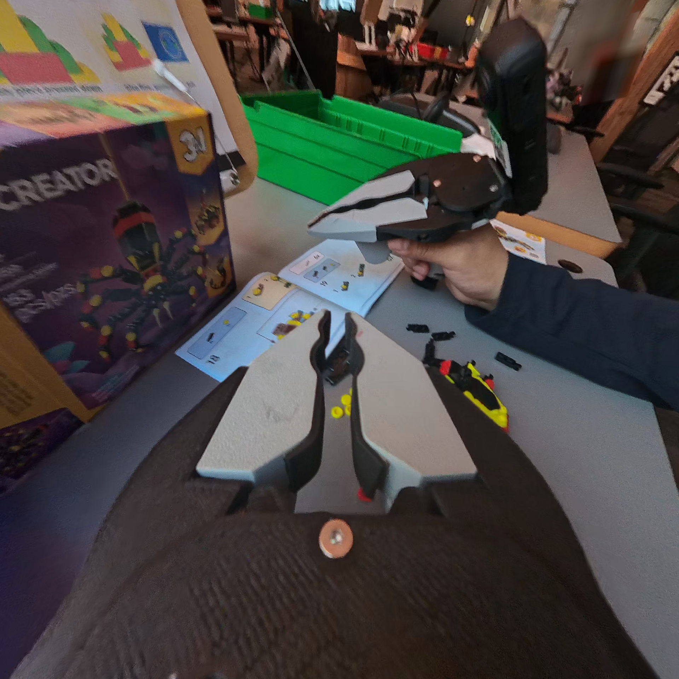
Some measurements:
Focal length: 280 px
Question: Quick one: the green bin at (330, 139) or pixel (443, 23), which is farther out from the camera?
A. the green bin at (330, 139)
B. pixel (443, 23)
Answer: B

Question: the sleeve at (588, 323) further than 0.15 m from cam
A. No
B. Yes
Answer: B

